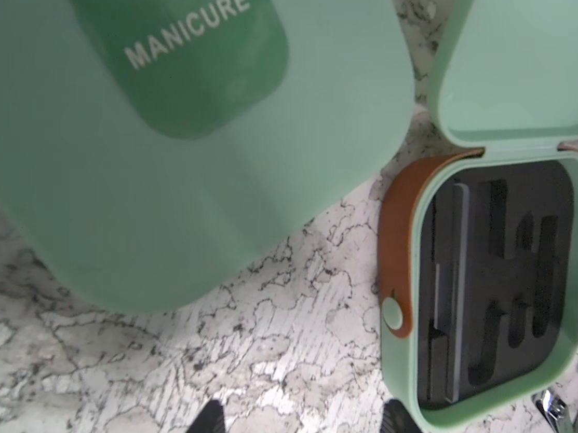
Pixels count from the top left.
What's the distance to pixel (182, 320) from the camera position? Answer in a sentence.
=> The depth of pixel (182, 320) is 11.3 centimetres.
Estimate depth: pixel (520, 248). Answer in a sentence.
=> The z-distance from the camera to pixel (520, 248) is 14.7 centimetres.
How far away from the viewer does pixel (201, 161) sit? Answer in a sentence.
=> The distance between the camera and pixel (201, 161) comes out to 8.1 centimetres.
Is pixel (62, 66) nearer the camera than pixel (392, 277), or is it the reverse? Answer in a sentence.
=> Of pixel (62, 66) and pixel (392, 277), the shallower in depth is pixel (62, 66).
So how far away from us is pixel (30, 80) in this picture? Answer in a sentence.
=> Seen from the camera, pixel (30, 80) lies at a depth of 6.7 centimetres.
